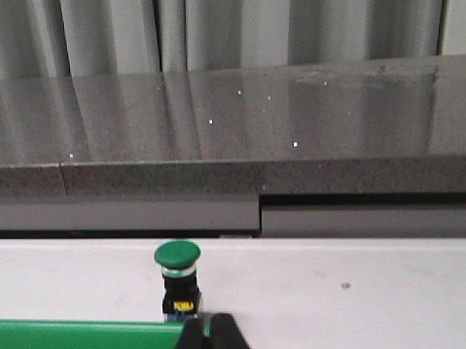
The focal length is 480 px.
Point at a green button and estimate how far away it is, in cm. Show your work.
Pixel: (180, 253)
Opposite edges: (155, 254), (199, 254)
Span in the image = 199 - 155 = 44 px
Actual span ≈ 3.7 cm
Distance = focal length × actual span / span in the image = 480 × 3.7 / 44 = 40.4 cm
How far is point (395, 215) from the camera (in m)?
0.536
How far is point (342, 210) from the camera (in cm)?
54.3
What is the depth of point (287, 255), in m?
0.527
